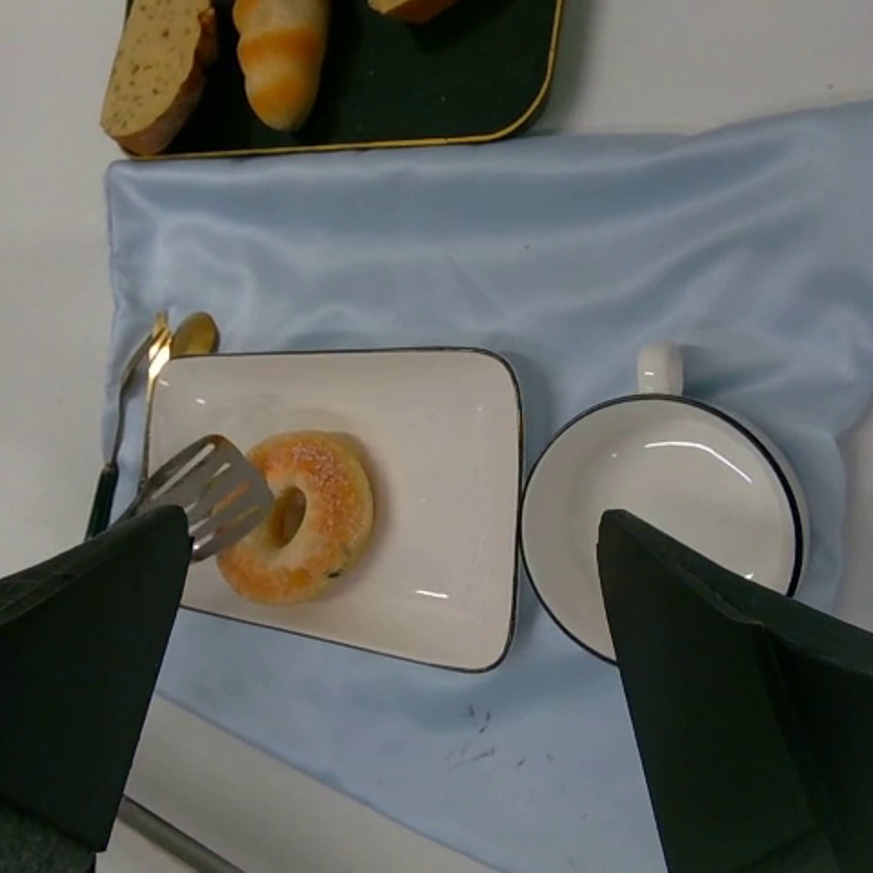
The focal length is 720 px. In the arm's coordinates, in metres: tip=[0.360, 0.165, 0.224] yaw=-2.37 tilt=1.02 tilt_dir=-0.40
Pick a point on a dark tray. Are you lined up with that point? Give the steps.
Dark tray: pixel (464, 77)
Going straight down, the gripper lands at: (634, 490)
Error right in the picture ≈ -0.085 m
Error up in the picture ≈ 0.207 m
Picture right, in the arm's axes = (cos(yaw), sin(yaw)) = (cos(-2.37), sin(-2.37)) = (-0.717, -0.697)
Picture up, in the arm's axes = (-sin(yaw), cos(yaw)) = (0.697, -0.717)
Move = error right × picture right + error up × picture up = -0.085 × (-0.717, -0.697) + 0.207 × (0.697, -0.717) = (0.205, -0.089) m
Target = tip + move = (0.360, 0.165) + (0.205, -0.089) = (0.565, 0.076) m
Length of the move = √(0.205² + (-0.089)²) = 0.223 m
Lined up (within 0.02 m)? 0.223 ≥ 0.02, so no
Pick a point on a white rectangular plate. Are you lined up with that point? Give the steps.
White rectangular plate: pixel (431, 413)
Going straight down, the gripper lands at: (634, 490)
Error right in the picture ≈ -0.098 m
Error up in the picture ≈ 0.035 m
Picture right, in the arm's axes = (cos(yaw), sin(yaw)) = (cos(-2.37), sin(-2.37)) = (-0.717, -0.697)
Picture up, in the arm's axes = (-sin(yaw), cos(yaw)) = (0.697, -0.717)
Move = error right × picture right + error up × picture up = -0.098 × (-0.717, -0.697) + 0.035 × (0.697, -0.717) = (0.095, 0.043) m
Target = tip + move = (0.360, 0.165) + (0.095, 0.043) = (0.455, 0.208) m
Length of the move = √(0.095² + 0.043²) = 0.104 m
Lined up (within 0.02 m)? 0.104 ≥ 0.02, so no
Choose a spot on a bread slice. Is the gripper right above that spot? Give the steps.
Bread slice: pixel (166, 53)
Going straight down, the gripper lands at: (634, 490)
Error right in the picture ≈ -0.276 m
Error up in the picture ≈ 0.261 m
Picture right, in the arm's axes = (cos(yaw), sin(yaw)) = (cos(-2.37), sin(-2.37)) = (-0.717, -0.697)
Picture up, in the arm's axes = (-sin(yaw), cos(yaw)) = (0.697, -0.717)
Move = error right × picture right + error up × picture up = -0.276 × (-0.717, -0.697) + 0.261 × (0.697, -0.717) = (0.380, 0.005) m
Target = tip + move = (0.360, 0.165) + (0.380, 0.005) = (0.740, 0.170) m
Length of the move = √(0.380² + 0.005²) = 0.380 m
Lined up (within 0.02 m)? 0.380 ≥ 0.02, so no
